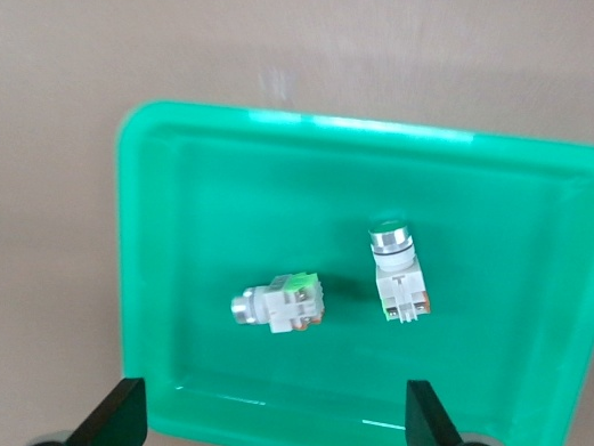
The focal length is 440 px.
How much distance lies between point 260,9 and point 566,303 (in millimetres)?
297

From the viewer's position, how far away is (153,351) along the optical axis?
0.374 m

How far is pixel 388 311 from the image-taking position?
0.315 m

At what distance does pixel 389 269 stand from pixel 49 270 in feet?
0.968

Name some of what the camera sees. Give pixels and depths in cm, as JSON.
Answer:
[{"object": "green tray", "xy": [507, 286], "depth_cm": 32.2}]

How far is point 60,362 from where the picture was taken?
0.420m

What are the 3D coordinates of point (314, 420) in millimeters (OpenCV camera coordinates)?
(15, 172, 384)

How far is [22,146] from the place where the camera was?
1.186ft

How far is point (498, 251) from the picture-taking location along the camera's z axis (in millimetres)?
316

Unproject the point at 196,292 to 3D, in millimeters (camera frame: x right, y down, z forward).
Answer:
(-84, 58, 371)

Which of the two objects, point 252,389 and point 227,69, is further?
point 252,389

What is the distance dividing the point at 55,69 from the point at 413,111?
270 mm

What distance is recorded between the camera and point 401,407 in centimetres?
37.1

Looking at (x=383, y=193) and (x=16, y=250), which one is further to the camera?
(x=16, y=250)

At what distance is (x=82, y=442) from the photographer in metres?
0.115

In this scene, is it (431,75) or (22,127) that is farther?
(22,127)

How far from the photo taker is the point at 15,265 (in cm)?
39.6

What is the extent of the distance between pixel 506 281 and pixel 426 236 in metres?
0.067
